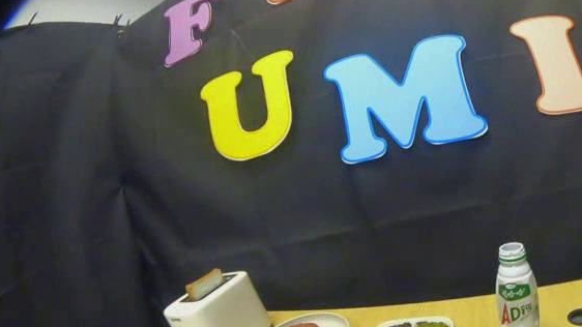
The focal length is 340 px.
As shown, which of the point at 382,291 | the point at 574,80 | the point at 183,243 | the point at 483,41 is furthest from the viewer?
the point at 183,243

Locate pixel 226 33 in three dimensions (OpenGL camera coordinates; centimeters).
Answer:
(-25.4, 47.3, -101.0)

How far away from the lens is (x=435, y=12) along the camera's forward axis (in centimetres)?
73.2

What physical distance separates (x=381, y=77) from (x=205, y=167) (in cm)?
56.5

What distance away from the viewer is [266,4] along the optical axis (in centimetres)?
95.7

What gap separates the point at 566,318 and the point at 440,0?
2.894ft

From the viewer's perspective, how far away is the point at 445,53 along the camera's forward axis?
0.717 meters

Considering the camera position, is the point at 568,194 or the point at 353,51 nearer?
the point at 568,194

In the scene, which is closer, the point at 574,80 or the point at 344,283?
the point at 574,80

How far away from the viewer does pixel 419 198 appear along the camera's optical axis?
740 mm

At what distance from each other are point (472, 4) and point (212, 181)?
87.5cm

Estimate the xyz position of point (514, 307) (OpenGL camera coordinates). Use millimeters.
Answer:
(281, -216, -332)

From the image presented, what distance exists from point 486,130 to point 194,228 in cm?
87.5

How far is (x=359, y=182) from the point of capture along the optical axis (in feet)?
2.651

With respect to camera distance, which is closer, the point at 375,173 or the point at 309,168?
the point at 375,173

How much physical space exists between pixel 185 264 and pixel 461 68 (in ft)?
3.344

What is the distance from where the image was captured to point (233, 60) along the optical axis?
0.985 meters

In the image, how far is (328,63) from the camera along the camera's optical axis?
850 millimetres

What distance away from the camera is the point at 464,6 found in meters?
0.699

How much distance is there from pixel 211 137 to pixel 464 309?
84.6 centimetres

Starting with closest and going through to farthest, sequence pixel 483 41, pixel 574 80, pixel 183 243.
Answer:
pixel 574 80, pixel 483 41, pixel 183 243

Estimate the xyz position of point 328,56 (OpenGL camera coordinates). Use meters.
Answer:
(0.071, 0.319, -0.851)

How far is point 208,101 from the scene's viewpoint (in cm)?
101.2
